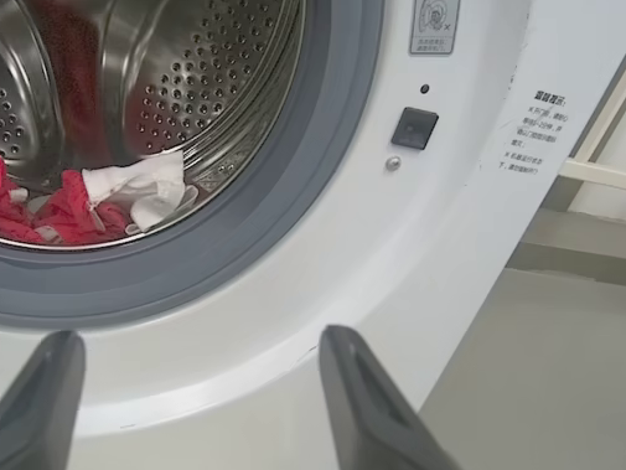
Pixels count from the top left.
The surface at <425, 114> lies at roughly 34.4 centimetres from the camera.
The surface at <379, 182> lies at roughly 36.2 centimetres from the camera.
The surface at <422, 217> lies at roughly 37.6 centimetres from the camera.
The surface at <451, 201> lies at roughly 36.6 centimetres from the camera.
